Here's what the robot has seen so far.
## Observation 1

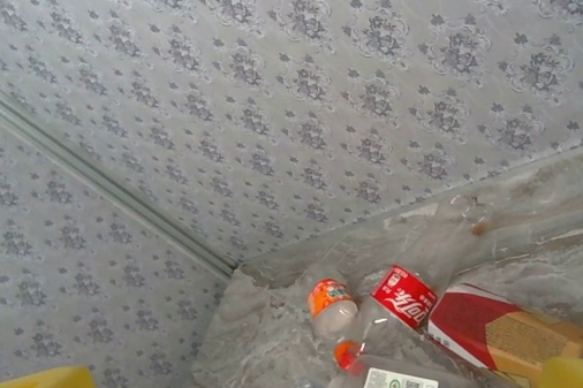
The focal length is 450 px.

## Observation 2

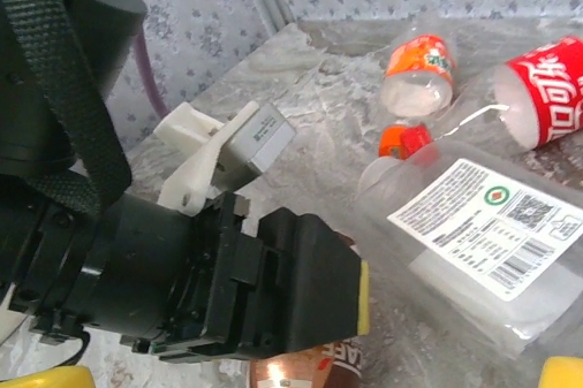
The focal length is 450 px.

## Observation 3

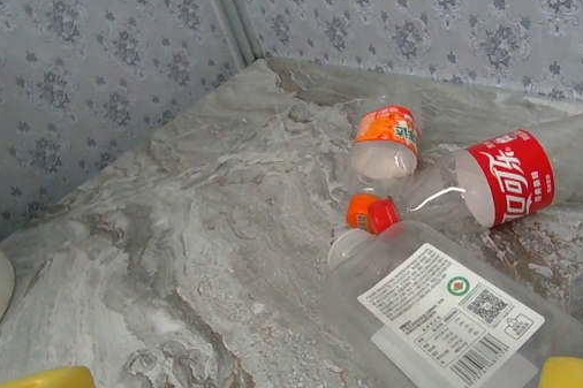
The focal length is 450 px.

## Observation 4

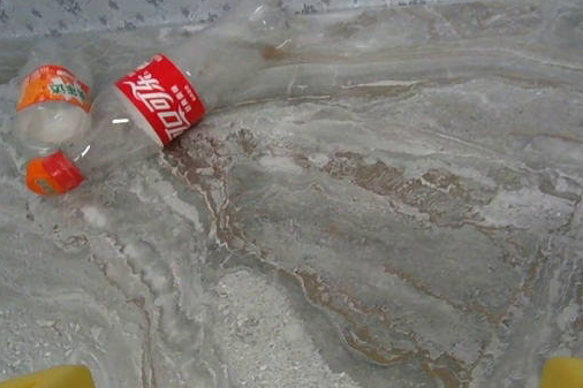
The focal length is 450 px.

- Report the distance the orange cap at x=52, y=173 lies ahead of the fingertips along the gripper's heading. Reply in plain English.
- Roughly 25.1 cm.
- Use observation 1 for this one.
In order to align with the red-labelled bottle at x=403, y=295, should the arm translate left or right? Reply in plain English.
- For the red-labelled bottle at x=403, y=295, it's right.
